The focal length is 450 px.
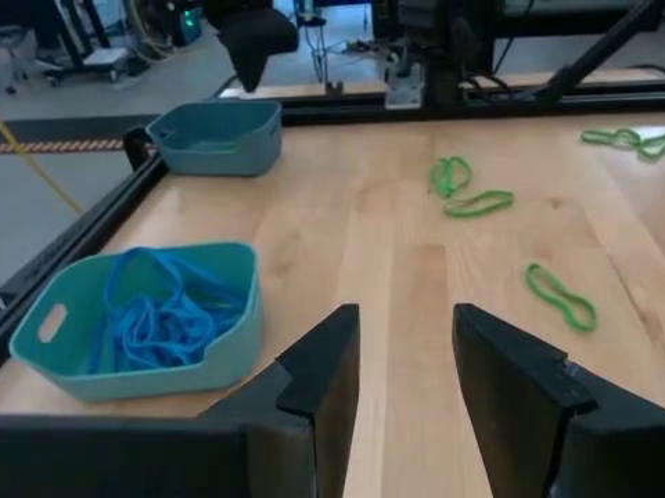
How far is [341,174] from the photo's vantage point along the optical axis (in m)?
0.539

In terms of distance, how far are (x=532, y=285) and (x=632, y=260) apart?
9.6 centimetres

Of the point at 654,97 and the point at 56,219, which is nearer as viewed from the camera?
the point at 654,97

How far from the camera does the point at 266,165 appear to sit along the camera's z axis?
56.0 cm

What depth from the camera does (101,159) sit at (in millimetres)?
2786

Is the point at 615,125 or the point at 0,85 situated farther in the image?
the point at 0,85

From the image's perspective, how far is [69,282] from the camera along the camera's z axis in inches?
13.85

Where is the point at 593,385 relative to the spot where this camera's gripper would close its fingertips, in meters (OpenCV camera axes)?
(0.020, 0.000, -0.045)

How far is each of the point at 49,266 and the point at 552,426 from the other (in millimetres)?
475

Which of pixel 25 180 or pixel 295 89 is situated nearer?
pixel 295 89

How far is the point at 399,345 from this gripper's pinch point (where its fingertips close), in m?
0.230

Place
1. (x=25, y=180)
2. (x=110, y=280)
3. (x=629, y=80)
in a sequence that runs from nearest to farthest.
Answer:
(x=110, y=280) < (x=629, y=80) < (x=25, y=180)

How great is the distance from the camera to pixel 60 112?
3.528 metres

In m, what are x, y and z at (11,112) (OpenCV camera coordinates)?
(-2.470, -1.054, 3.646)

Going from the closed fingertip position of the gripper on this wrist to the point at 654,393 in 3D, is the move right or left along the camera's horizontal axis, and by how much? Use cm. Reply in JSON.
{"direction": "right", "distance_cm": 18.8}

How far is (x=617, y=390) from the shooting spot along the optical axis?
0.061 m

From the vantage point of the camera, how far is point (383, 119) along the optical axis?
64.1 centimetres

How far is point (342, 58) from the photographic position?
356.9 centimetres

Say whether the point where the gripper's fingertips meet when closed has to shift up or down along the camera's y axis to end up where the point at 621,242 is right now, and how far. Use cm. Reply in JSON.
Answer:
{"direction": "up", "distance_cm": 2.6}

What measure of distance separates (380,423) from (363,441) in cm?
1.6

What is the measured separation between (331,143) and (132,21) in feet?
14.846

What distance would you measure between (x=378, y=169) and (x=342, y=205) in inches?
3.36

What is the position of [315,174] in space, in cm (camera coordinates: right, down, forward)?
(-2.0, -8.9, 54.7)

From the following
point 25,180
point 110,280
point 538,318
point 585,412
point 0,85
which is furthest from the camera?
point 0,85

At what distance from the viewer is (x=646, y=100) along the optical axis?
1.878ft

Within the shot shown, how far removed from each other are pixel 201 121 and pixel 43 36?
4.465 metres

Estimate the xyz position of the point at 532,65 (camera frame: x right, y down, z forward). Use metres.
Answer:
(0.396, -0.363, 0.858)
